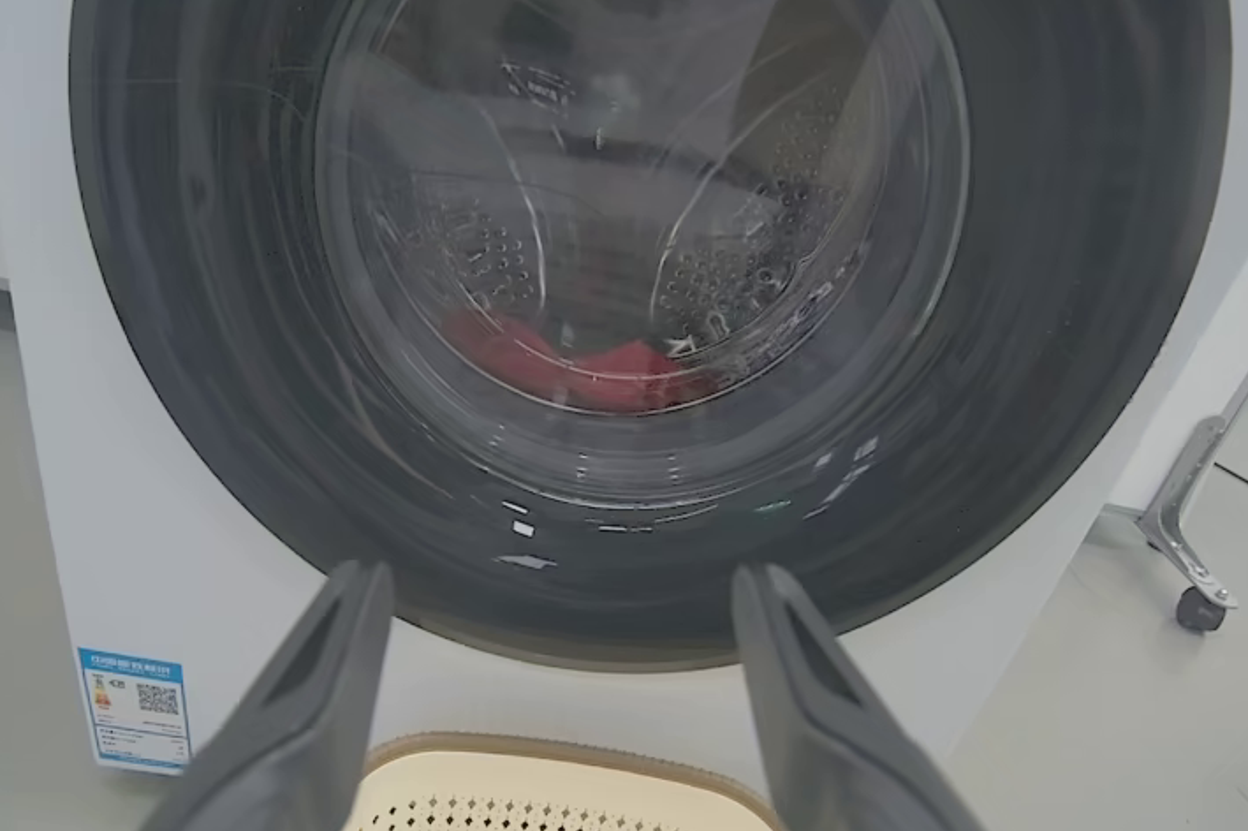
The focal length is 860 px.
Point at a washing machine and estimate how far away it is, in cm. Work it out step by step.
Pixel: (604, 173)
Edges: (16, 306), (1211, 306)
Apparent size = 1211 - 16 = 1195 px
Physical size ≈ 55.2 cm
Depth = focal length · physical size / apparent size = 860 · 55.2 / 1195 = 39.7 cm
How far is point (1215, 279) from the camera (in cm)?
38.3
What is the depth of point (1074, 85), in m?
0.319
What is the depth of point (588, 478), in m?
0.451
